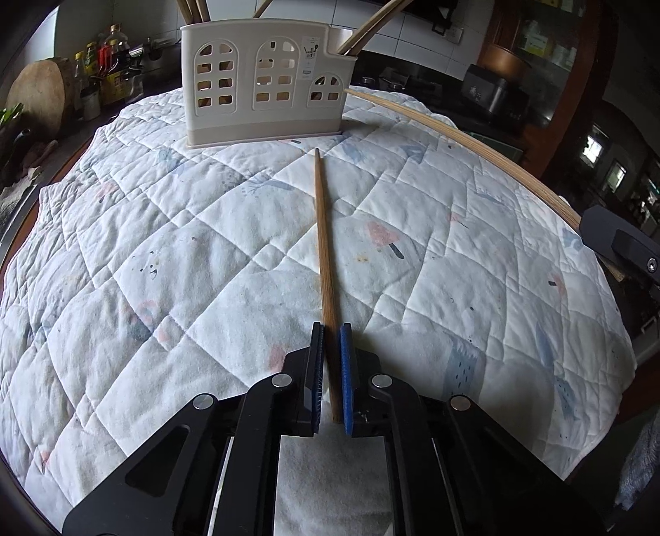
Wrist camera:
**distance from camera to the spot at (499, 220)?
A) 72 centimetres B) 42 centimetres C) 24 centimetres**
C)

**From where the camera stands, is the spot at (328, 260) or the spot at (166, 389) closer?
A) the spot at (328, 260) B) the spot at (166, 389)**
B)

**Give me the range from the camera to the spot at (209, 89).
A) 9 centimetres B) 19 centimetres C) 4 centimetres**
B)

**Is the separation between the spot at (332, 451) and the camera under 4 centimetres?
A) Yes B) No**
B)

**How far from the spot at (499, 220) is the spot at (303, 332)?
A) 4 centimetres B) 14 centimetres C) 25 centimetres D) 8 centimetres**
C)

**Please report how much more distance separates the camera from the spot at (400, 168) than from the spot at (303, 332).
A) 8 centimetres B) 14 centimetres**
B)

